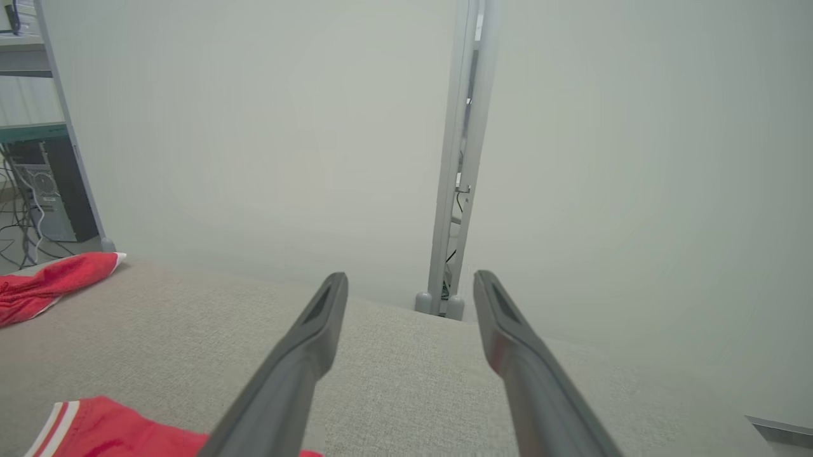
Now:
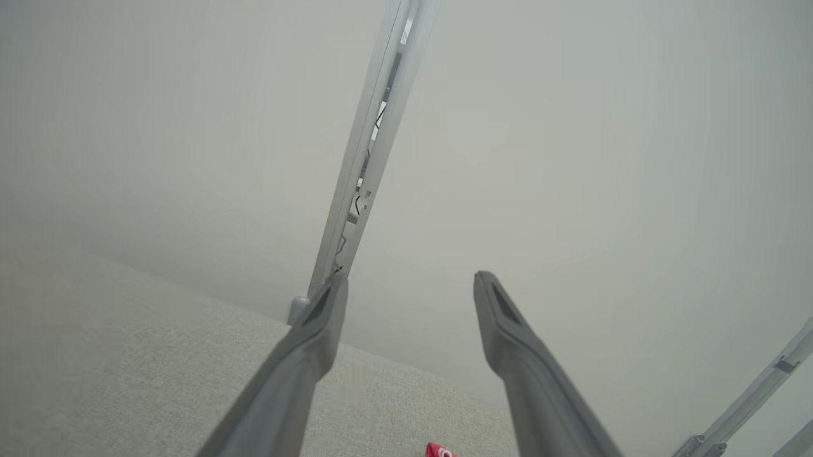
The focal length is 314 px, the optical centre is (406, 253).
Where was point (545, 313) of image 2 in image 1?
[678, 272]
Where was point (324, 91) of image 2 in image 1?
[413, 111]
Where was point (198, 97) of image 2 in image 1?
[314, 146]
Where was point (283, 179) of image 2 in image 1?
[391, 196]
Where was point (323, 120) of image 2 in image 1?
[416, 136]
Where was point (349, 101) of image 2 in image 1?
[436, 113]
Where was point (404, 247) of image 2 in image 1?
[510, 233]
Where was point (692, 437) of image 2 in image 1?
out of view
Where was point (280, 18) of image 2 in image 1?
[366, 61]
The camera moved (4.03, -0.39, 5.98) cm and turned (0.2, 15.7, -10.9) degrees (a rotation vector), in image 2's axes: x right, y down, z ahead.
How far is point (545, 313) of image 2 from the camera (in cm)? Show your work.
Match in image 1: (678, 272)
Lens distortion: small
With the camera's turn undone = (678, 272) rotated by (-0.2, -15.7, 10.9) degrees = (547, 305)
Parallax in y = 305 − 313 = -8 px, too small to triangulate
Estimated depth ≈ 65.4 cm
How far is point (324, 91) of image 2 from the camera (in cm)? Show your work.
Match in image 1: (413, 111)
Lens distortion: small
With the camera's turn undone = (413, 111) rotated by (-0.2, -15.7, 10.9) degrees = (354, 105)
Parallax in x = 354 − 324 = 30 px
Pixels from centre = 354 − 406 = -52 px
Depth = (focal length × move right − pixels from centre × move ahead) ÷ parallax = (314 × 4.03 − (-52) × 5.98) ÷ 30 = (1265.42 − (-310.96)) ÷ 30 = 1576.38 ÷ 30 = 52.5 cm
